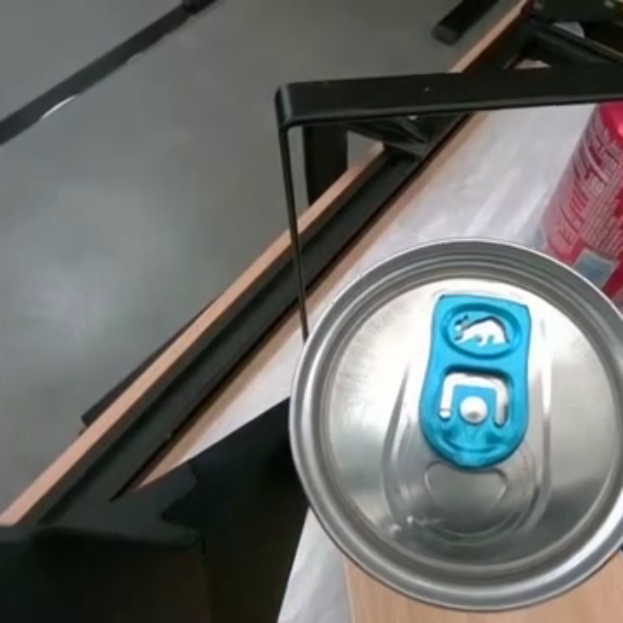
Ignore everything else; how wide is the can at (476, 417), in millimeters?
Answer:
54 millimeters.
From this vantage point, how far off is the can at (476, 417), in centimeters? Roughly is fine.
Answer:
8 centimeters.
